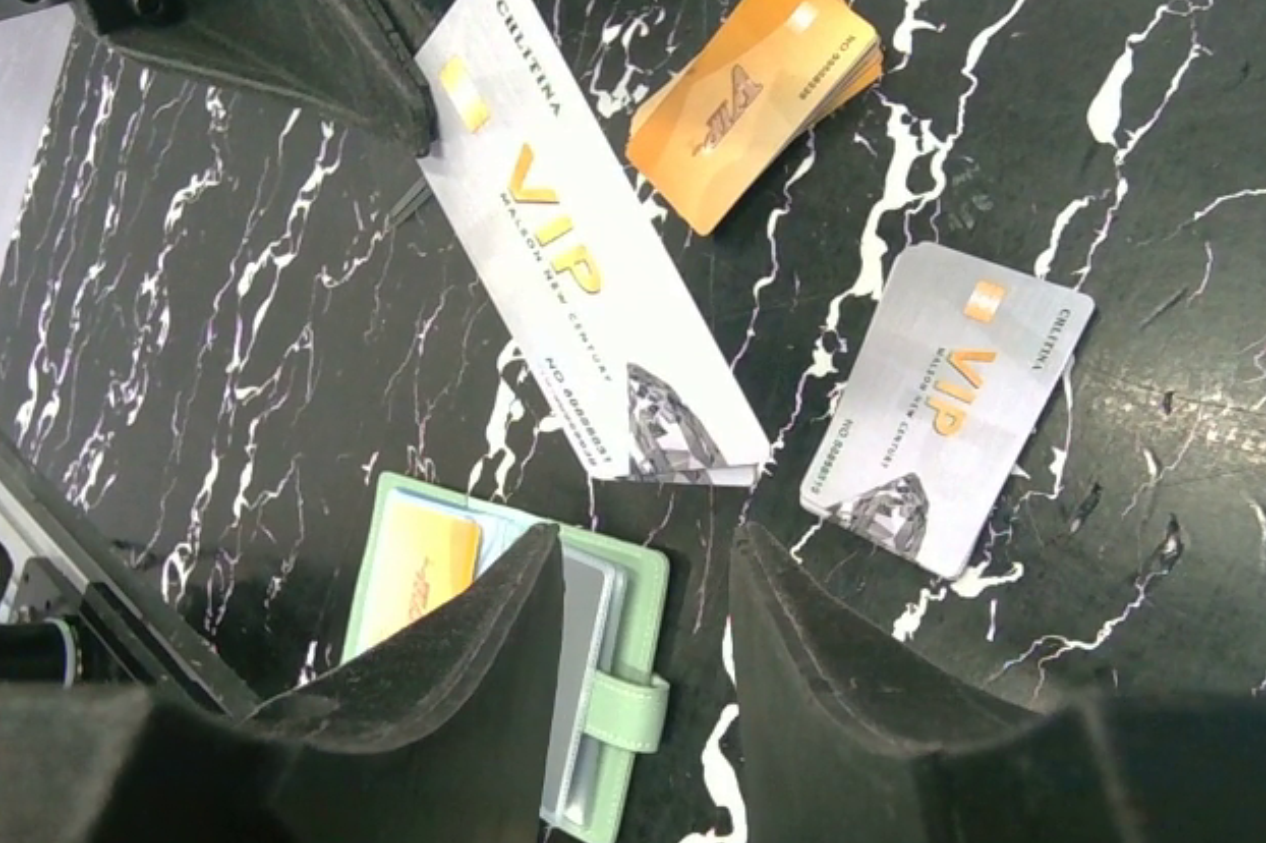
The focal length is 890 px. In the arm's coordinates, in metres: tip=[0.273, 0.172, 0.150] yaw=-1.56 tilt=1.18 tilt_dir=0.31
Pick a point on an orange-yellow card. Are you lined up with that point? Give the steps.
Orange-yellow card: at (788, 60)
Going straight down, the gripper lands at: (910, 569)
Error right in the image ≈ -0.024 m
Error up in the image ≈ 0.168 m
Image right, in the arm's axes = (cos(yaw), sin(yaw)) = (cos(-1.56), sin(-1.56)) = (0.011, -1.000)
Image up, in the arm's axes = (-sin(yaw), cos(yaw)) = (1.000, 0.011)
Move = error right × image right + error up × image up = -0.024 × (0.011, -1.000) + 0.168 × (1.000, 0.011) = (0.168, 0.026) m
Target = tip + move = (0.273, 0.172) + (0.168, 0.026) = (0.441, 0.198) m
Length of the move = √(0.168² + 0.026²) = 0.170 m
Lined up (within 0.02 m)? 0.170 ≥ 0.02, so no
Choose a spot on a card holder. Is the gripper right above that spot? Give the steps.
Card holder: at (625, 693)
Going straight down, the gripper lands at: (910, 569)
Error right in the image ≈ -0.093 m
Error up in the image ≈ -0.038 m
Image right, in the arm's axes = (cos(yaw), sin(yaw)) = (cos(-1.56), sin(-1.56)) = (0.011, -1.000)
Image up, in the arm's axes = (-sin(yaw), cos(yaw)) = (1.000, 0.011)
Move = error right × image right + error up × image up = -0.093 × (0.011, -1.000) + (-0.038) × (1.000, 0.011) = (-0.039, 0.093) m
Target = tip + move = (0.273, 0.172) + (-0.039, 0.093) = (0.234, 0.265) m
Length of the move = √((-0.039)² + 0.093²) = 0.101 m
Lined up (within 0.02 m)? 0.101 ≥ 0.02, so no
